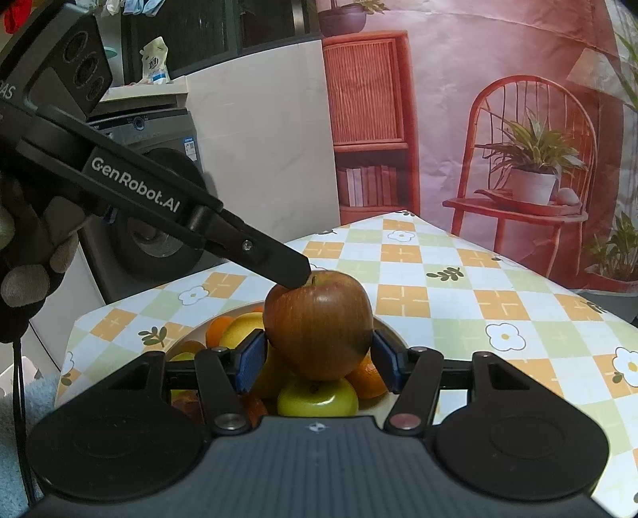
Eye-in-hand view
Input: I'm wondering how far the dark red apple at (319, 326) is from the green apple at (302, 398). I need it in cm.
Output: 4.7cm
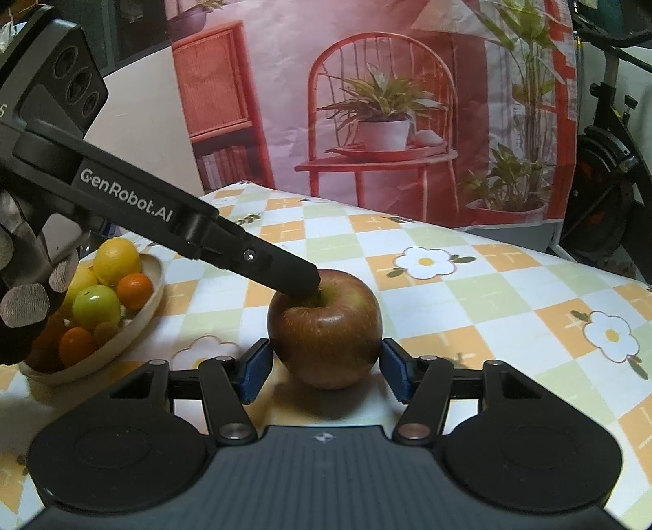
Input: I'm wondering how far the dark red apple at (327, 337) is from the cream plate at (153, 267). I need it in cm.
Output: 23.8cm
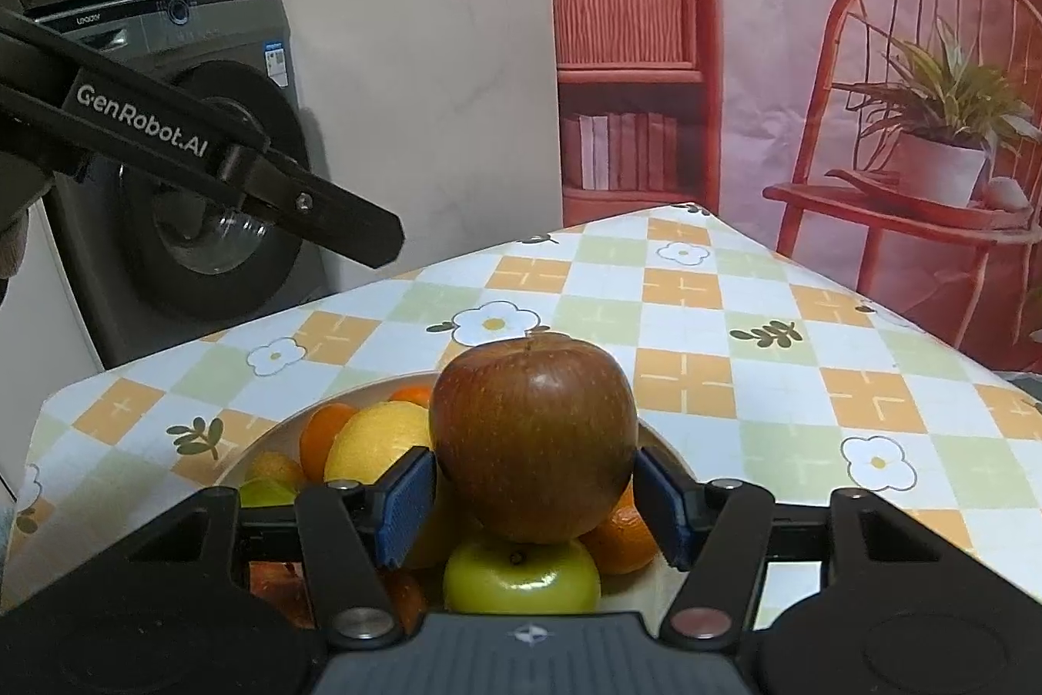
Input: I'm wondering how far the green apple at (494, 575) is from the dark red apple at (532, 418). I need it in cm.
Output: 5.4cm
